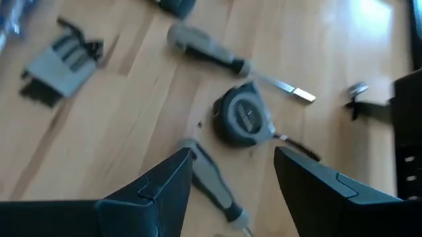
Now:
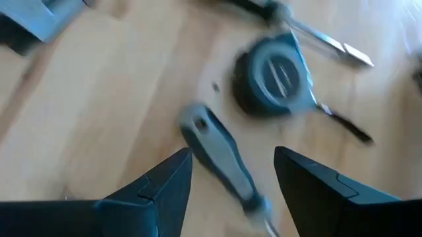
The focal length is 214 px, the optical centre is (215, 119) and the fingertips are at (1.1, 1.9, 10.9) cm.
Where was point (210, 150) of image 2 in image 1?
[199, 173]
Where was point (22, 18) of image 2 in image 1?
[52, 80]
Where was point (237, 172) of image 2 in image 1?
[220, 190]
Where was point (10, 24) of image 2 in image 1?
[39, 85]
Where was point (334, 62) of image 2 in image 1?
[288, 101]
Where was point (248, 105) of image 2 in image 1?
[225, 137]
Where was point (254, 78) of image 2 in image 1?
[227, 118]
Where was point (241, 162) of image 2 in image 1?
[223, 181]
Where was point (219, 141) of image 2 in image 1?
[205, 165]
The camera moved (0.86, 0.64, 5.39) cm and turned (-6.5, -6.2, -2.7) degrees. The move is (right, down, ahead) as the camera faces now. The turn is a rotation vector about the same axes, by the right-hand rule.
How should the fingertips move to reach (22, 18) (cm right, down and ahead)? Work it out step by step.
Match in image 1: (52, 80)
Lens distortion: small
Corrected for the turn = (52, 80) rotated by (6.5, 6.2, 2.7) degrees = (84, 51)
Shift in x = 84 - 22 = 62 px
Pixels from centre = 84 - 215 = -131 px
Depth = (focal length * move right - pixels from centre * move ahead) / shift = (214 * 0.86 - (-131) * 5.39) / 62 = (184.04 - (-706.09)) / 62 = 890.13 / 62 = 14.4 cm
Right of the camera ≈ -13.1 cm
Down from the camera ≈ -6.9 cm
Offset = (right, down, depth) - fingertips = (-13.1, -6.9, 14.4) - (1.1, 1.9, 10.9) = (-14.2, -8.8, 3.5) cm
If I closed now, would that point be between the fingertips? no
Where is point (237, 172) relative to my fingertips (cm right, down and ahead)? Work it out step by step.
Match in image 1: (220, 190)
Lens distortion: small
Corrected for the turn = (220, 190) rotated by (6.5, 6.2, 2.7) degrees = (240, 165)
Shift in y = 165 - 172 = -7 px, too small to triangulate
Depth ≈ 14.9 cm
Right of the camera = (x - centre x) * depth / focal length = (237 - 215) * 14.9 / 214 = 1.5 cm
Down from the camera = (y - centre y) * depth / focal length = (172 - 119) * 14.9 / 214 = 3.7 cm
Offset = (right, down, depth) - fingertips = (1.5, 3.7, 14.9) - (1.1, 1.9, 10.9) = (0.4, 1.8, 4.0) cm
If I closed now, would that point be between the fingertips? no
